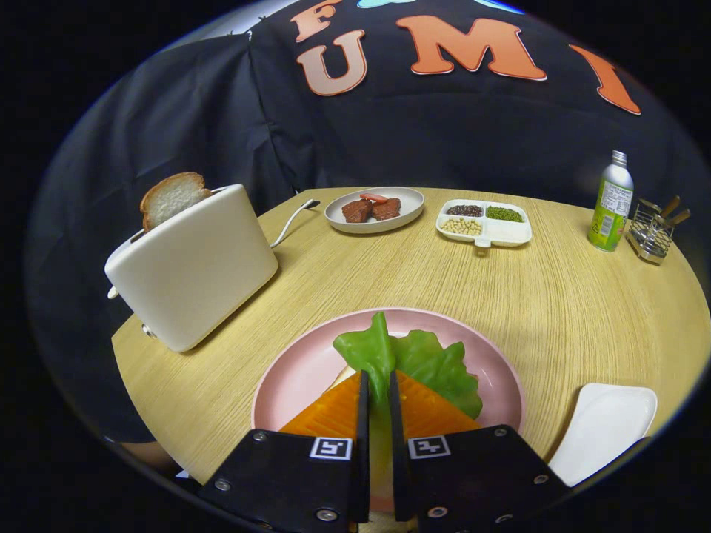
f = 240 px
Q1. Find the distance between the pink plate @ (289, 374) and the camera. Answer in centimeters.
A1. Roughly 18.4 centimeters

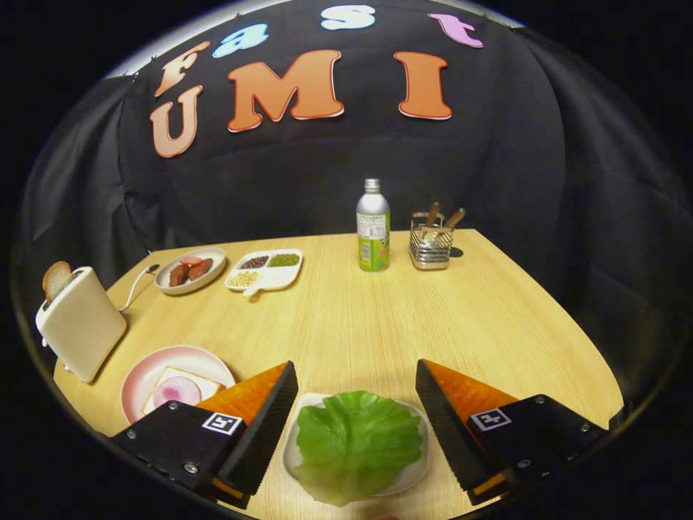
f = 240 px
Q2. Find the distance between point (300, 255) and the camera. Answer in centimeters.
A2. Roughly 53.0 centimeters

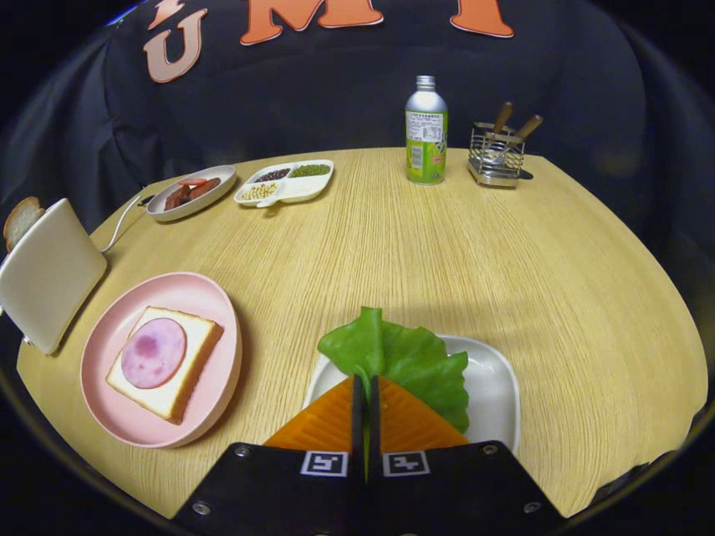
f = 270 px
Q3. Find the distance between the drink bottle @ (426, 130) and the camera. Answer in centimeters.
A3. Roughly 33.0 centimeters

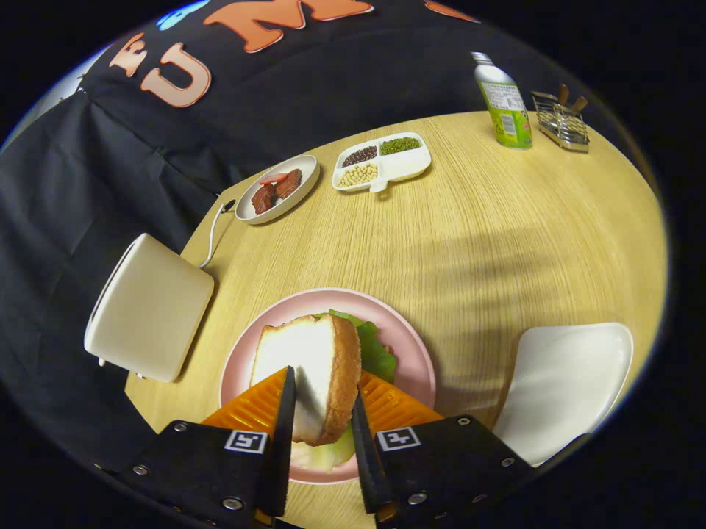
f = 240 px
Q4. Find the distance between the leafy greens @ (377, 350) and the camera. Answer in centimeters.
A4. Roughly 17.0 centimeters

